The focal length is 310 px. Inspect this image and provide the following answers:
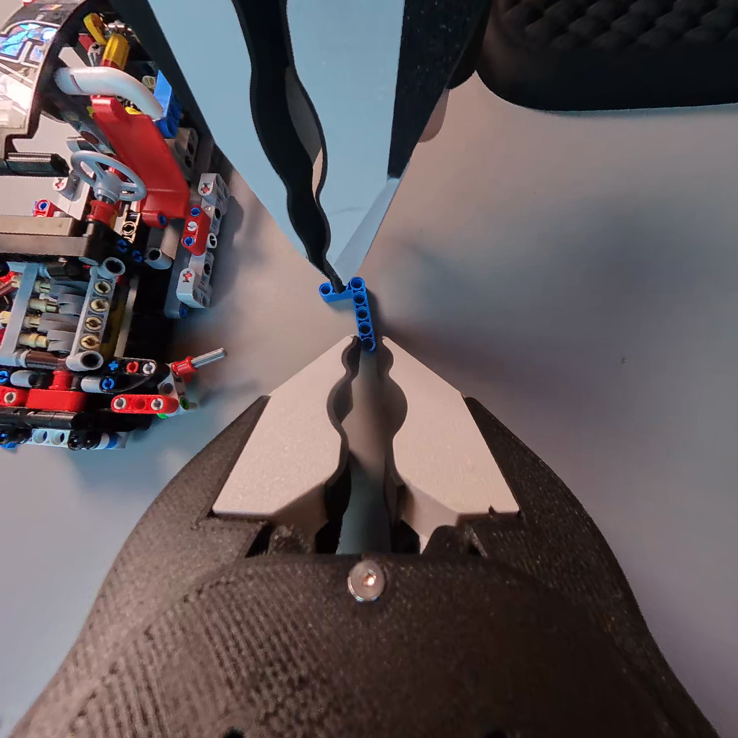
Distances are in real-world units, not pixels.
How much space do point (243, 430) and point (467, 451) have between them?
5.9 centimetres

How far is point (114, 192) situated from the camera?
4.84 inches

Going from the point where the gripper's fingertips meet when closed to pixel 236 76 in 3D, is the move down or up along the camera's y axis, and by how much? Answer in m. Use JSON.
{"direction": "up", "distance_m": 0.059}

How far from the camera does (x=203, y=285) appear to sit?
0.159m

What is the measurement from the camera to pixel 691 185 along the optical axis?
16.3 centimetres

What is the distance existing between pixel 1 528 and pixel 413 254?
0.241 m

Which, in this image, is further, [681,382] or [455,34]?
[681,382]

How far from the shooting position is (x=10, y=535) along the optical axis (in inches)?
5.75

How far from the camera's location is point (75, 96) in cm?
12.4

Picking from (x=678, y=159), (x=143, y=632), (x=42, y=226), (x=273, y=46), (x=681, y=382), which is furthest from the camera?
(x=678, y=159)

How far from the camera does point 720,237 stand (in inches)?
6.19

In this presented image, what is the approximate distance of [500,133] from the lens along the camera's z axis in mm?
176

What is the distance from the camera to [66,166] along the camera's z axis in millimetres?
111

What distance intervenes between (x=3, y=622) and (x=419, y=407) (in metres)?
0.211

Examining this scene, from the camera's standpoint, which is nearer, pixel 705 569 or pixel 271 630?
pixel 271 630

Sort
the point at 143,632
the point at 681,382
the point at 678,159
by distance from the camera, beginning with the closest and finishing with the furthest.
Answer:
the point at 143,632
the point at 681,382
the point at 678,159

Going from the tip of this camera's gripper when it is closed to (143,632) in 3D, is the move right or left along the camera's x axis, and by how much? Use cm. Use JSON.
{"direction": "left", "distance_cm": 3.2}

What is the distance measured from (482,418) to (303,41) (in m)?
0.098

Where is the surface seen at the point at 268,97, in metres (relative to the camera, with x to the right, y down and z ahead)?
(-0.028, -0.075, 0.085)

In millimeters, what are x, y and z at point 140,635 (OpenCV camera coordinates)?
(-33, 38, 44)

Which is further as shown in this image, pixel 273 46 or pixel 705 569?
pixel 705 569

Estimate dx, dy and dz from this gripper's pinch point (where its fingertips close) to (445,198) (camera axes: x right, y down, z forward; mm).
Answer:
(42, -79, 17)

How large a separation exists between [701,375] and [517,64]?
18.5 cm

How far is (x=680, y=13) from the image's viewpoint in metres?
0.159

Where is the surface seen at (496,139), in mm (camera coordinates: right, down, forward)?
(72, -130, 175)

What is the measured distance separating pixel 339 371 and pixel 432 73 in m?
0.079

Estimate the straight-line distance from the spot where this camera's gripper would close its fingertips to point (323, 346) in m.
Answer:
0.024
